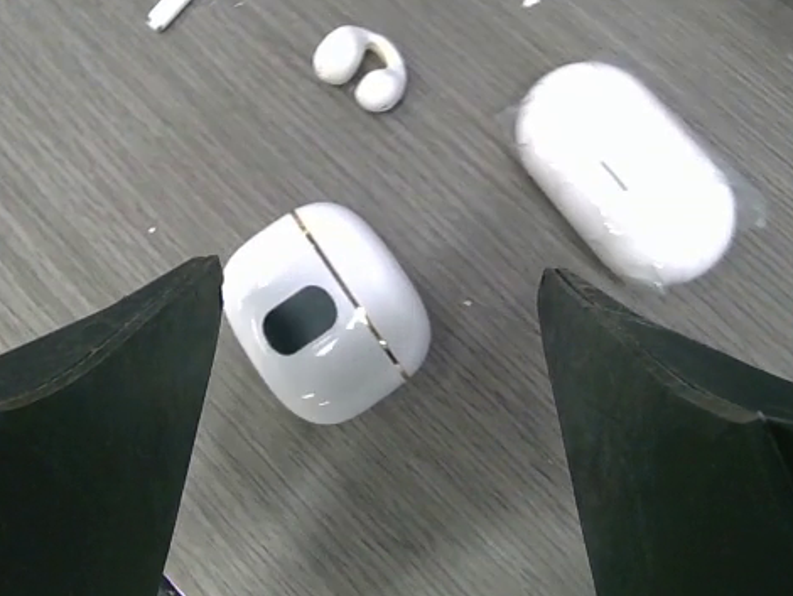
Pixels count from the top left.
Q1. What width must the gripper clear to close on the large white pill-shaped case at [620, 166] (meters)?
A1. 0.039 meters

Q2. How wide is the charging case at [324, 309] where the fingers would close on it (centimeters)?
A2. Best guess: 4.4 centimeters.

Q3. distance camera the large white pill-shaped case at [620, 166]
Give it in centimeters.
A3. Somewhere near 16.9 centimeters.

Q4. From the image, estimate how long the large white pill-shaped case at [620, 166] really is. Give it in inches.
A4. That's around 2.6 inches.

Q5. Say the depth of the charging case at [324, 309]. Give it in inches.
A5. Somewhere near 6.3 inches.

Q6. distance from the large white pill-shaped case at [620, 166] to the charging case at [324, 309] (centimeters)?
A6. Roughly 8.3 centimeters in a straight line.

